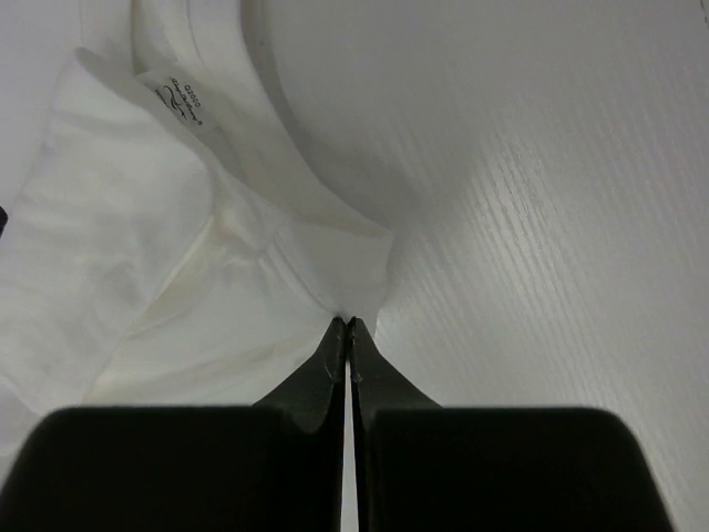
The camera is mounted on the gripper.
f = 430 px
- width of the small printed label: 0.014 m.
